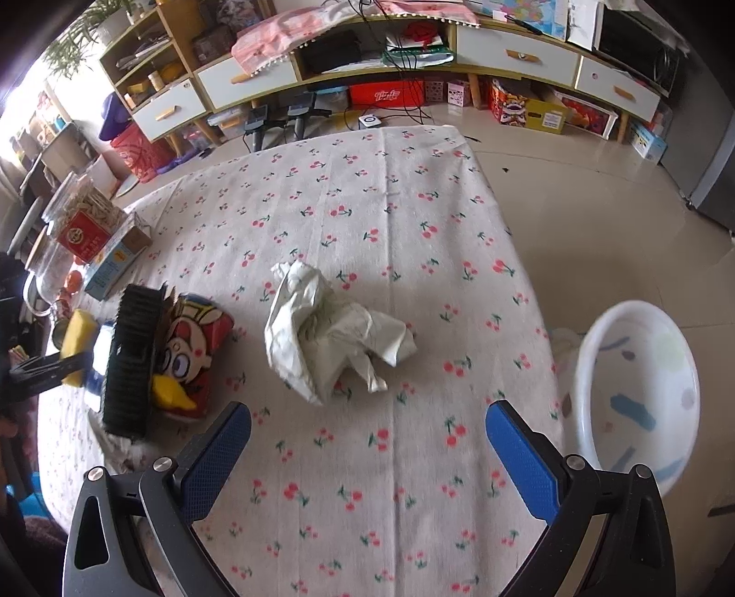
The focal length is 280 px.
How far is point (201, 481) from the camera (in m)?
0.064
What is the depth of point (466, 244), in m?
0.212
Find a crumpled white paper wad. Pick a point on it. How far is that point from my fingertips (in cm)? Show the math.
Where the fingertips would meet: at (371, 401), depth ≈ 12.9 cm
Crumpled white paper wad: at (331, 331), depth ≈ 15.7 cm
Ahead = object depth − fingertip depth = 15.7 − 12.9 = 2.8 cm
Right of the fingertips ≈ -2.2 cm
Down from the fingertips ≈ -3.2 cm
Total distance = √(ahead² + right² + down²) = √(2.8² + (-2.2)² + (-3.2)²) = 4.8 cm
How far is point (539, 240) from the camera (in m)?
0.562
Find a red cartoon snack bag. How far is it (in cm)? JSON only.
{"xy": [189, 353], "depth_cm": 15.7}
